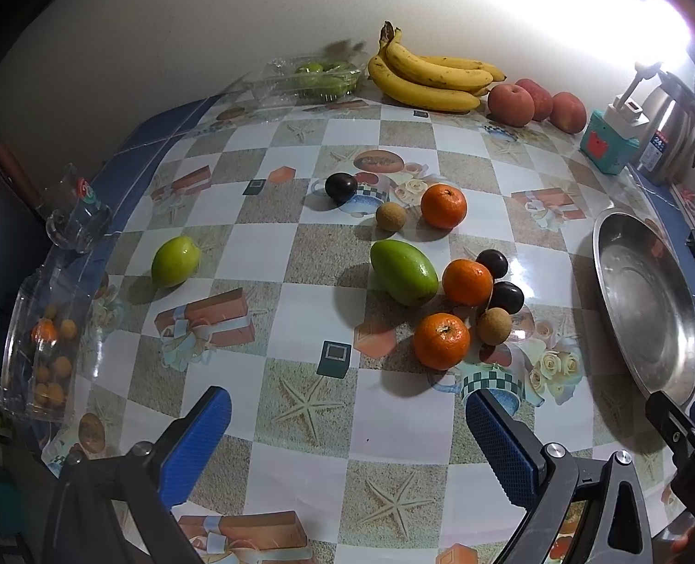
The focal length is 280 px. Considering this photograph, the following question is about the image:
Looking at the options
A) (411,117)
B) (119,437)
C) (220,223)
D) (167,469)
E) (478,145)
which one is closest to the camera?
(167,469)

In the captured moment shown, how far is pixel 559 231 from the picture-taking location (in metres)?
0.232

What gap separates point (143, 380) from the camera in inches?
7.37

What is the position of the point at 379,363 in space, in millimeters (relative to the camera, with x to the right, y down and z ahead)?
(22, 55, 185)

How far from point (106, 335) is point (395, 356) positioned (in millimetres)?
285

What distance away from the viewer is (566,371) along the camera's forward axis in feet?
0.548

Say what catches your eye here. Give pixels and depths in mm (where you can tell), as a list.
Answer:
- large green fruit [404,272]: 183 mm
- glass [72,217]
- smaller green fruit [176,261]: 208 mm

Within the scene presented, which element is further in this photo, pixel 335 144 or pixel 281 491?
pixel 335 144

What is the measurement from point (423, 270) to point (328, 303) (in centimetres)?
7.5

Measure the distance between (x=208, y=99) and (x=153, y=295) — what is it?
1.575ft

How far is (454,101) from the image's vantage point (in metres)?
0.322

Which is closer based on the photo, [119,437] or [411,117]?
[119,437]

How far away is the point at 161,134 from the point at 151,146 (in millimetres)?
38

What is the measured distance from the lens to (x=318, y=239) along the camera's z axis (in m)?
0.241

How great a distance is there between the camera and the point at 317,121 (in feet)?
1.101

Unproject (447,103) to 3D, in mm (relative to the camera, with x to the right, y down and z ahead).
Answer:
(140, -256, 326)

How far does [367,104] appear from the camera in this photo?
1.184 feet

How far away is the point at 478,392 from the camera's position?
9.5 cm
